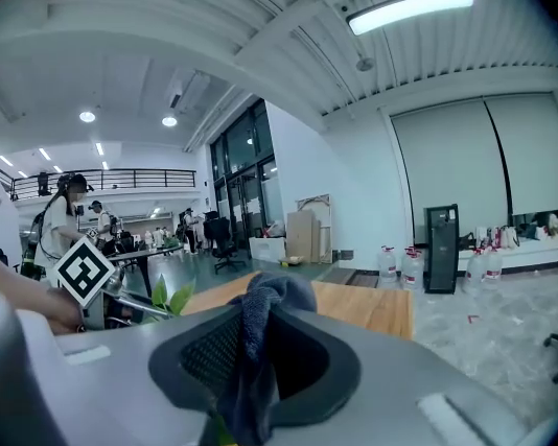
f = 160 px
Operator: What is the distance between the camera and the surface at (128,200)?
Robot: 4.326 metres.
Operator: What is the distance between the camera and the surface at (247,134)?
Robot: 4.821 metres.
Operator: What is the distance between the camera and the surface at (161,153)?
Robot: 5.460 metres.
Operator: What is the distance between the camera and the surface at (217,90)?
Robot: 4.026 metres.
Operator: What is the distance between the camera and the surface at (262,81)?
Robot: 1.468 metres.
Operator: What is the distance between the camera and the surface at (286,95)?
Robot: 1.815 metres.
